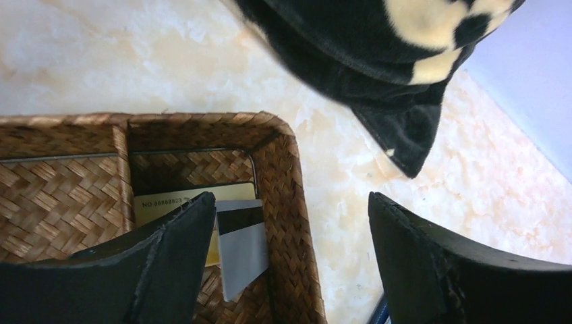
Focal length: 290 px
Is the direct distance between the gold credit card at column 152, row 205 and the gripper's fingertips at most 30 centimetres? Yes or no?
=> yes
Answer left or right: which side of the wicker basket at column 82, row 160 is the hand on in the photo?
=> right
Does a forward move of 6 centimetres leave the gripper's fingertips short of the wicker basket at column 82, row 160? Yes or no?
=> no
